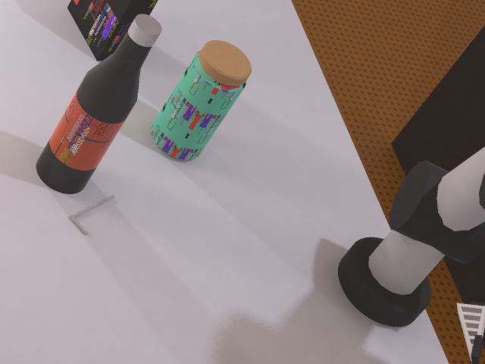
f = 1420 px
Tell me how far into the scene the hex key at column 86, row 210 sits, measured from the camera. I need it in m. 1.54 m
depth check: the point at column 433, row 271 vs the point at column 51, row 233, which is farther the point at column 433, row 271
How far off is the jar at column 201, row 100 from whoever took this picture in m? 1.61 m
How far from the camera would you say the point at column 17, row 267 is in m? 1.44 m
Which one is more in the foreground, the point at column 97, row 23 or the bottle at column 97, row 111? the bottle at column 97, row 111
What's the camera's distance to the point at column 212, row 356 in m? 1.49 m
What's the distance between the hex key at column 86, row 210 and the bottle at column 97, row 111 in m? 0.13 m
